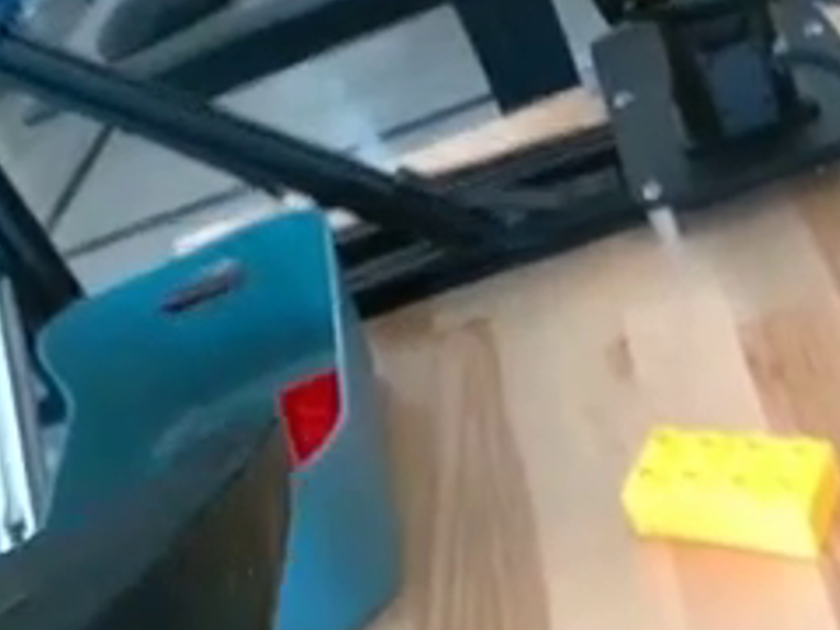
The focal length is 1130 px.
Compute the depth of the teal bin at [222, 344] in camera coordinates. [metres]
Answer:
Depth: 0.538 metres.
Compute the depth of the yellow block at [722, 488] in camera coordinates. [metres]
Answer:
Depth: 0.362 metres.
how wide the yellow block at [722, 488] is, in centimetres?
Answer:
3.5 centimetres wide.
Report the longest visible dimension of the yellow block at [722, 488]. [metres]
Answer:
It's 0.067 metres long.
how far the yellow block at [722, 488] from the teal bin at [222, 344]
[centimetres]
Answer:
Just about 27.0 centimetres.
